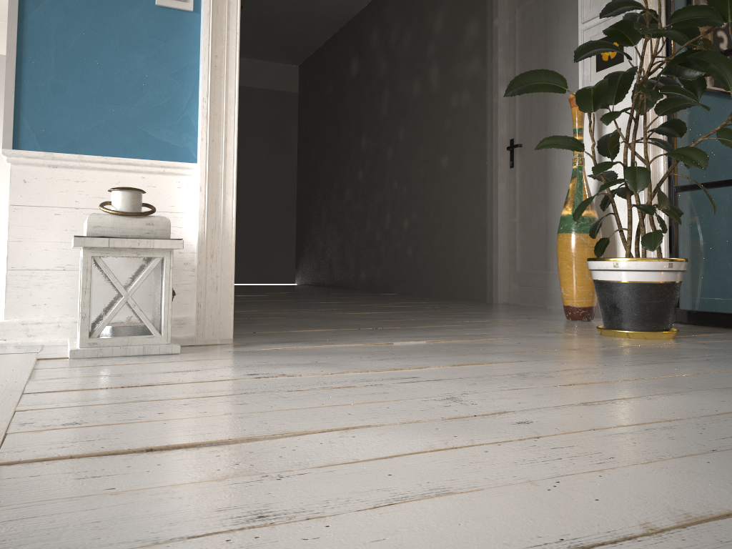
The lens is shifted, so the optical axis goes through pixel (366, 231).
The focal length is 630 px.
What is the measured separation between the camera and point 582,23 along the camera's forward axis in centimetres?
340

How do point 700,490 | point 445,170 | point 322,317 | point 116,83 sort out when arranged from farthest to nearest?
1. point 445,170
2. point 322,317
3. point 116,83
4. point 700,490

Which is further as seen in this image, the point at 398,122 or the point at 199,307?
the point at 398,122

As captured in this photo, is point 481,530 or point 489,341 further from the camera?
point 489,341

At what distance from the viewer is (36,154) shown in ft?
6.38

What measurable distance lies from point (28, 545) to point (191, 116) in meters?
1.76

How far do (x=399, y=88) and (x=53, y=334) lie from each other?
4.48 metres

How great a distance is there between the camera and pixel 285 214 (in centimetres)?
855

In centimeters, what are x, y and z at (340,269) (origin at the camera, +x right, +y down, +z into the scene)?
(-28, 43, 708)

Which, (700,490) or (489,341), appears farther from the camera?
(489,341)

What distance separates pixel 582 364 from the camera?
168cm

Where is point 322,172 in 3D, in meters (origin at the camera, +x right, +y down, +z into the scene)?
(-0.53, -0.71, 7.70)

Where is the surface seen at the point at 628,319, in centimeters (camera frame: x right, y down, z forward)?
(96, 32, 232)

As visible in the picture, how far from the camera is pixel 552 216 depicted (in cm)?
413

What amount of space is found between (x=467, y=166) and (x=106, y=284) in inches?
137

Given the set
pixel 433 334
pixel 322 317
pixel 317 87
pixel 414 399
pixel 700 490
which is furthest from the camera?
pixel 317 87

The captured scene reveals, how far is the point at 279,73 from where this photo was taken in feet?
28.2

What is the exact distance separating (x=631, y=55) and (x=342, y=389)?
8.29 ft

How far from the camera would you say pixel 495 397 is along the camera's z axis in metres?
1.24

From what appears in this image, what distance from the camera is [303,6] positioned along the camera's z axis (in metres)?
6.72

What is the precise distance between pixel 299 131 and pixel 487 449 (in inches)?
312

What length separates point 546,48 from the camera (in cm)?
423

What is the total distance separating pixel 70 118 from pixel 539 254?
3.10 metres
